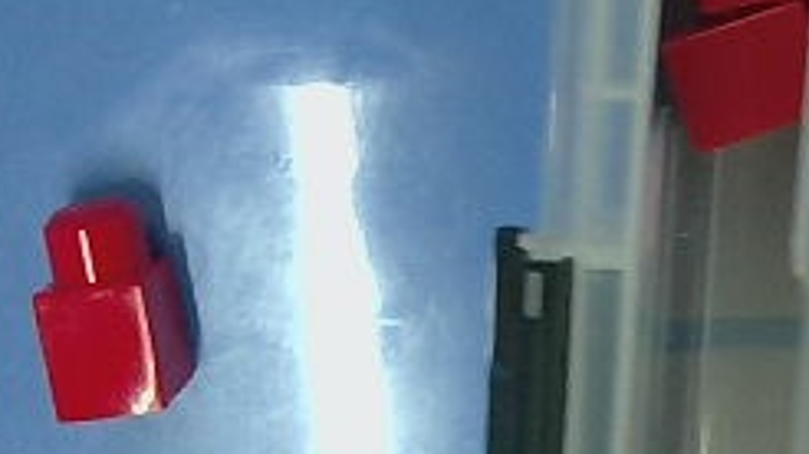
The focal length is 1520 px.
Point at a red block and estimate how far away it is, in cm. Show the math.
Location: (116, 353)
Edge pixels: (88, 202), (130, 411)
Size in the image = √((130 − 88)² + (411 − 202)²) = 213 px
Real size ≈ 5.8 cm
Depth = focal length × real size / size in the image = 1520 × 5.8 / 213 = 41.4 cm
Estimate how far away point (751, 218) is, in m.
0.437
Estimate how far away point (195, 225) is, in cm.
43.3
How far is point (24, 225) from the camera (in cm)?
43.1
